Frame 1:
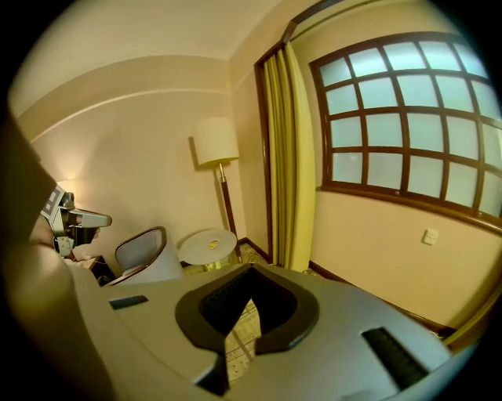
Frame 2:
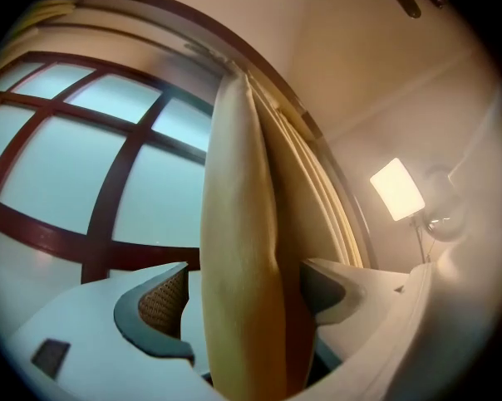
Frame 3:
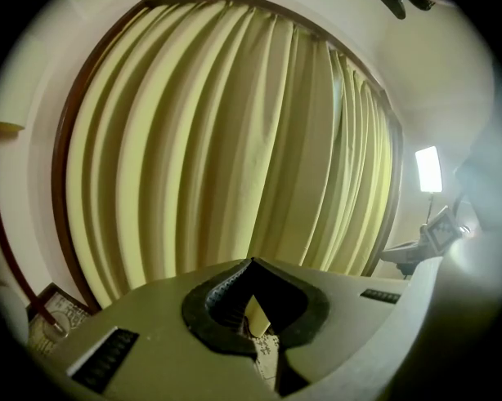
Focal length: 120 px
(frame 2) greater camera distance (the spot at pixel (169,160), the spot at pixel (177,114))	The spot at pixel (177,114).
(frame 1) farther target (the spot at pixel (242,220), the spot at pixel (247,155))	The spot at pixel (242,220).
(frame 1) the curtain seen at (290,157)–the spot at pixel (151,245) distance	1.433 meters.
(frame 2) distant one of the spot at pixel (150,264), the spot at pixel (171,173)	The spot at pixel (171,173).
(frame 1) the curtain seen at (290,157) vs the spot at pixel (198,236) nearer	The curtain seen at (290,157).
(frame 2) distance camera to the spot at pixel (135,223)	0.152 meters.
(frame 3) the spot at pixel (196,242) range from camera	0.503 meters.
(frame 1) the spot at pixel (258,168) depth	1.182 meters.
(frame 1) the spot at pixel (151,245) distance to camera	0.879 meters.
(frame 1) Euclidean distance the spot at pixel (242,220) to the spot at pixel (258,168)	0.825 meters.
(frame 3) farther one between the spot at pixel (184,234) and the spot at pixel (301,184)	The spot at pixel (301,184).
